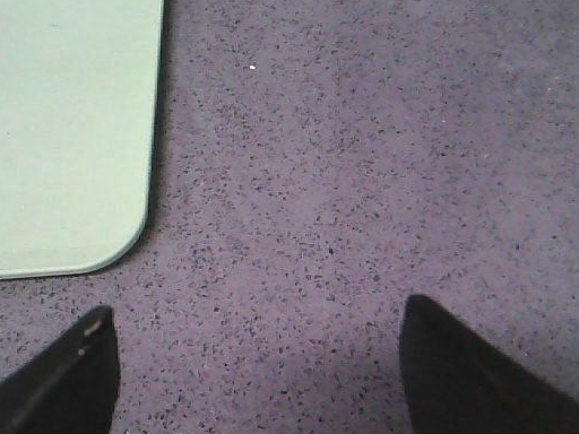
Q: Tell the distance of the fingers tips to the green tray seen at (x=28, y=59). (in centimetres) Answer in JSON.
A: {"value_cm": 34.3}
